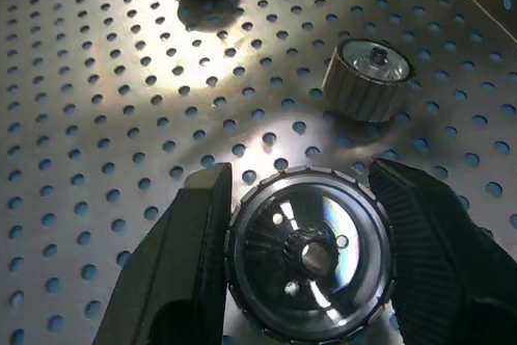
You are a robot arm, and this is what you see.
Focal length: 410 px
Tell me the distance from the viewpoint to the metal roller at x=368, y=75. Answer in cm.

It's 16.8 cm away.

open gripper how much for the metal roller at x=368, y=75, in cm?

Approximately 3.3 cm.

